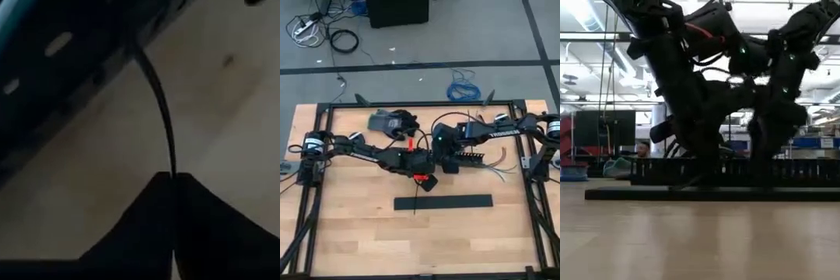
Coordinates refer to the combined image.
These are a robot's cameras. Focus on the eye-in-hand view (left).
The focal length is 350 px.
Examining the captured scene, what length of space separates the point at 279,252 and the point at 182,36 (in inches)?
4.23

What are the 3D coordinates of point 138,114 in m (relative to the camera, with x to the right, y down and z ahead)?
(-0.001, -0.010, 0.142)

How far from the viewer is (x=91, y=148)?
5.48 inches

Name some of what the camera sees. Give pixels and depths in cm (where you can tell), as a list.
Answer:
- point (170,169)
- thin black ziptie (165,114): 14.3 cm

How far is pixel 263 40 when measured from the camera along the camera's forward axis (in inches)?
5.93

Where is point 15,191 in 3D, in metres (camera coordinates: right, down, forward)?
(-0.047, 0.020, 0.135)

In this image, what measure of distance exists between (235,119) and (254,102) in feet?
0.04

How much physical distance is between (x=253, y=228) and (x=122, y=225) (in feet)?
0.09

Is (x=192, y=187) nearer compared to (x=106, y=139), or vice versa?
(x=192, y=187)

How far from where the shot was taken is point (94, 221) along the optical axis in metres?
0.14

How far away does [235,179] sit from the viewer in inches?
5.65

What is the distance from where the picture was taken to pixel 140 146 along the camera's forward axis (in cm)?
14.1

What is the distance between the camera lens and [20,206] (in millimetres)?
135

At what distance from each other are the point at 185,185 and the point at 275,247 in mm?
34

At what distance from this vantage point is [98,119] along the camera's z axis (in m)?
0.14

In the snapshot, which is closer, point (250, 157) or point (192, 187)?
point (192, 187)

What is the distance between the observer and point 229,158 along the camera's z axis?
0.14 metres
